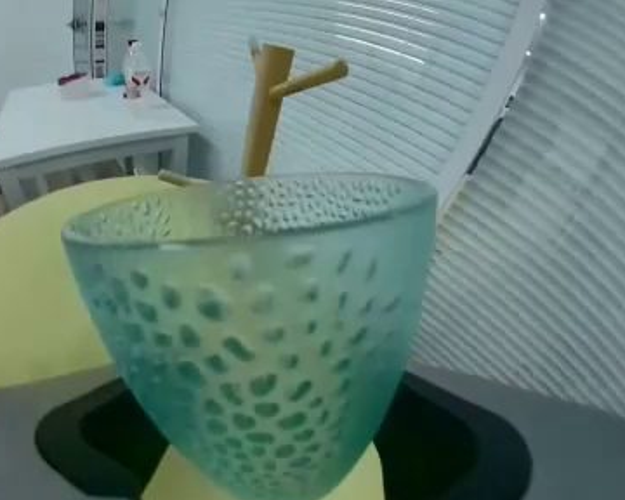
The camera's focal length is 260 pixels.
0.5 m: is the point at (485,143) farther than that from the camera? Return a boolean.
False

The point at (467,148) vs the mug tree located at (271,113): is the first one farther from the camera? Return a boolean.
True

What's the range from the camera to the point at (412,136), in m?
Its depth is about 0.425 m.

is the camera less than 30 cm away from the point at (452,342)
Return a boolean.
False

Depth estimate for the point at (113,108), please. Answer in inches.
Estimated at 25.2 in.

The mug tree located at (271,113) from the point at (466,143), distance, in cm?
Close to 32.1 cm.

